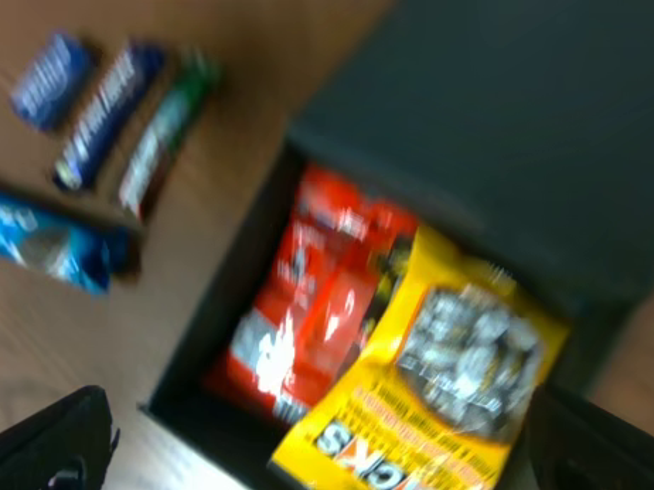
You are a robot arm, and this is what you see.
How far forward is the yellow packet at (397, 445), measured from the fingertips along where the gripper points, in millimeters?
roughly 107mm
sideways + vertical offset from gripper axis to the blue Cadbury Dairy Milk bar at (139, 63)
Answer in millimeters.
left: 139mm; up: 57mm
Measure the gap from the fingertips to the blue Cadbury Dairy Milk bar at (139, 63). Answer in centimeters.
roughly 35.0cm
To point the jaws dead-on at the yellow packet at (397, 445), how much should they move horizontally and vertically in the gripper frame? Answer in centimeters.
right: 4.4cm; down: 12.3cm
